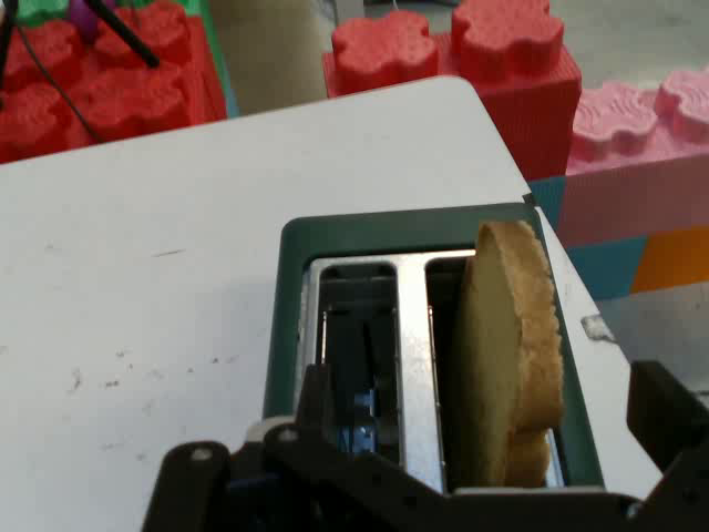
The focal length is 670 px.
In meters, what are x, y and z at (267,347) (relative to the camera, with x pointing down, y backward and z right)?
(0.059, -0.478, -0.063)

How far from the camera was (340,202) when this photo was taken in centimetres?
56.9

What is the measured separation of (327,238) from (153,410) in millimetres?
214

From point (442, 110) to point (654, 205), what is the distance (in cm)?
47.2

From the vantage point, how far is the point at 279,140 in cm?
63.4

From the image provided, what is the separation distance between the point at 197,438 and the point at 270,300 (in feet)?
0.38

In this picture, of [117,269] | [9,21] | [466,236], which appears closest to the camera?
[466,236]

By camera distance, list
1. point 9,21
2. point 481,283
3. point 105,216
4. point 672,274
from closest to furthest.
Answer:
point 481,283
point 105,216
point 9,21
point 672,274

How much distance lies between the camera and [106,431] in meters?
0.45

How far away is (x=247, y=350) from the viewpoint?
1.569 ft

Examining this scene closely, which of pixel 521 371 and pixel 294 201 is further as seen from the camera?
pixel 294 201

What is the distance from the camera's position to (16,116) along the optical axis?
0.81 metres

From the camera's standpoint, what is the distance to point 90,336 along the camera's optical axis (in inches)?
19.83

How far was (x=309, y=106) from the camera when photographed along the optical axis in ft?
2.18

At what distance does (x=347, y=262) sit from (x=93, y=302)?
0.976 feet

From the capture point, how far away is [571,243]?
3.259 ft

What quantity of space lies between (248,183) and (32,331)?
21.2 cm

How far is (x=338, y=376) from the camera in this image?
0.35 meters

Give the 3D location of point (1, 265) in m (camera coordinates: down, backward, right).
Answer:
(0.000, -0.565, -0.295)

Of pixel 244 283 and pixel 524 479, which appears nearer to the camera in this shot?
pixel 524 479

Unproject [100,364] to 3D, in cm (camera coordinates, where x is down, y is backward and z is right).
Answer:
(7.1, -48.6, -18.3)

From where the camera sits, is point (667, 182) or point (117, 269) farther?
point (667, 182)

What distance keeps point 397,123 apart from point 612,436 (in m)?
0.35
